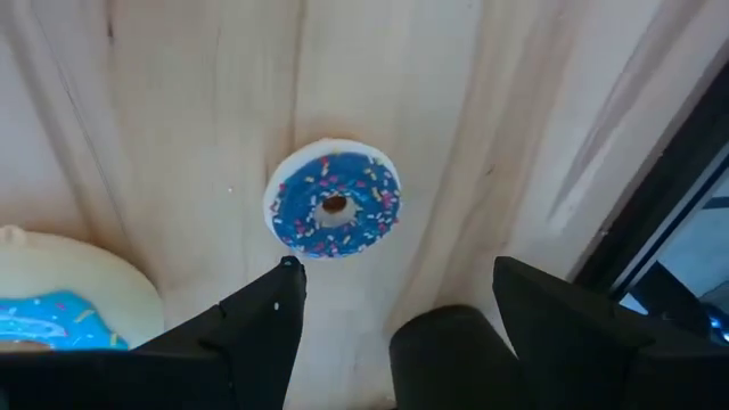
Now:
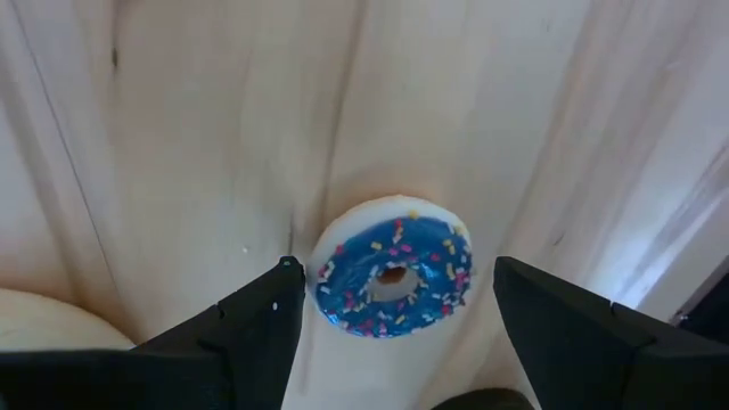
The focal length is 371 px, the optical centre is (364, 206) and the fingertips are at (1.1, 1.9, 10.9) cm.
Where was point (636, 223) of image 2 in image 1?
[554, 152]
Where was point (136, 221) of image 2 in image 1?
[137, 171]
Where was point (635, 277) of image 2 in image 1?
[560, 199]
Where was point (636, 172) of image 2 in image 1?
[547, 108]
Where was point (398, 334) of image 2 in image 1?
[348, 252]
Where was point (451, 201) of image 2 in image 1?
[391, 140]
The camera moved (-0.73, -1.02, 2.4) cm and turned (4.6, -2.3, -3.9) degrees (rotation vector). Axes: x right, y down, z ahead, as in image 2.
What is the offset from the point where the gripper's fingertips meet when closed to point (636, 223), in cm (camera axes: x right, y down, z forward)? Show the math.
Match in image 1: (554, 152)
Lens distortion: small
Without the rotation = (554, 152) rotated by (-4.6, 2.3, 3.9) degrees = (574, 195)
Disparity in x = 574 - 636 = -62 px
Pixels from centre = 574 - 364 = 210 px
Depth = (focal length * move right - pixels from centre * move ahead) / disparity = (371 * (-0.73) - 210 * 2.4) / (-62) = (-270.83 - 504) / (-62) = -774.83 / (-62) = 12.5 cm
Right of the camera = (x - centre x) * depth / focal length = (636 - 364) * 12.5 / 371 = 9.2 cm
Down from the camera = (y - centre y) * depth / focal length = (223 - 206) * 12.5 / 371 = 0.6 cm
From the fingertips = (right, down, depth) - fingertips = (9.2, 0.6, 12.5) - (1.1, 1.9, 10.9) = (8.1, -1.3, 1.6) cm
Would closing now pinch that exact spot? no
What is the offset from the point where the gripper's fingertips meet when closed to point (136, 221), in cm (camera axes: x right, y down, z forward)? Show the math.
Match in image 1: (137, 171)
Lens distortion: small
Without the rotation = (137, 171) rotated by (-4.6, 2.3, 3.9) degrees = (160, 187)
Disparity in y = 187 - 221 = -34 px
Pixels from centre = 187 - 206 = -19 px
Depth = (focal length * move down - pixels from centre * move ahead) / disparity = (371 * (-1.02) - (-19) * 2.4) / (-34) = (-378.42 - (-45.6)) / (-34) = -332.82 / (-34) = 9.8 cm
Right of the camera = (x - centre x) * depth / focal length = (136 - 364) * 9.8 / 371 = -6.0 cm
Down from the camera = (y - centre y) * depth / focal length = (221 - 206) * 9.8 / 371 = 0.4 cm
From the fingertips = (right, down, depth) - fingertips = (-6.0, 0.4, 9.8) - (1.1, 1.9, 10.9) = (-7.1, -1.5, -1.1) cm
Would closing now pinch that exact spot? no
